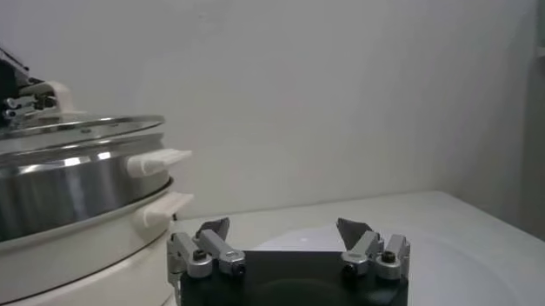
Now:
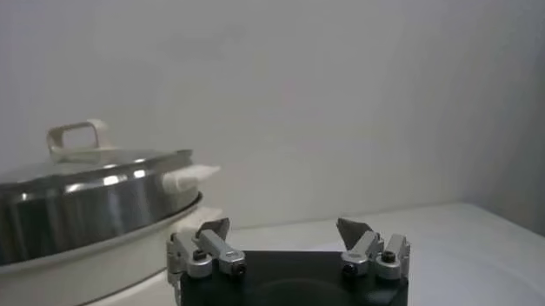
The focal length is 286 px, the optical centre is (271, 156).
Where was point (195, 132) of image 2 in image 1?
[170, 116]
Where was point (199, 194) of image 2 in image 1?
[170, 178]
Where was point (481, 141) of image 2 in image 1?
[453, 131]
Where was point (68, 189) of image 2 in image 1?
[22, 170]
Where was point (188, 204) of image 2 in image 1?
[157, 189]
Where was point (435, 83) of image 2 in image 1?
[412, 73]
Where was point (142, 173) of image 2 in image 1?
[107, 155]
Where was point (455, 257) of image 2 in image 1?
[423, 242]
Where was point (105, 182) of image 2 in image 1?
[66, 164]
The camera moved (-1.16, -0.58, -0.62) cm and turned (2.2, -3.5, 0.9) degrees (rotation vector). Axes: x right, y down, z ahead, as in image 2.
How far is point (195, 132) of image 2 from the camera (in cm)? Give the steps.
Same point in image 1: (170, 116)
Lens distortion: small
With the camera's turn undone = (170, 116) rotated by (-2.2, 3.5, -0.9) degrees = (189, 129)
Disparity in x = 189 - 195 = -6 px, too small to triangulate
Depth ~ 68.1 cm
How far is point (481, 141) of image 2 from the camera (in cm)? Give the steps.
Same point in image 1: (453, 131)
Lens distortion: small
With the camera's turn undone = (453, 131) rotated by (-2.2, 3.5, -0.9) degrees = (478, 138)
Disparity in x = 478 - 481 = -3 px, too small to triangulate
Depth ~ 63.9 cm
